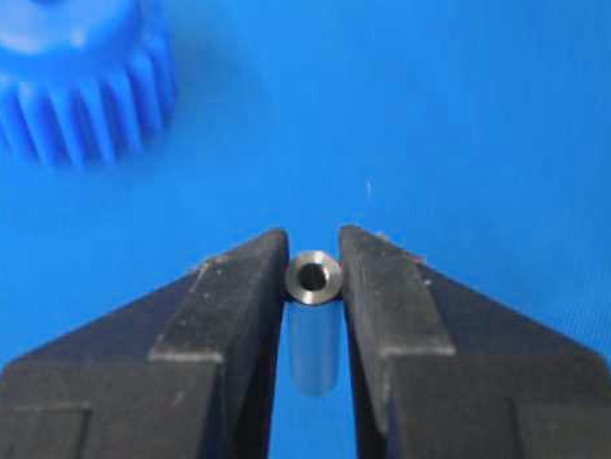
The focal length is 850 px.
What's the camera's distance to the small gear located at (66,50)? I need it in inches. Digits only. 9.5
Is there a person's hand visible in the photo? No, there is no person's hand in view.
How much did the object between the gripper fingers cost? The photo can't tell that.
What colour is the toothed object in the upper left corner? The toothed object is blue.
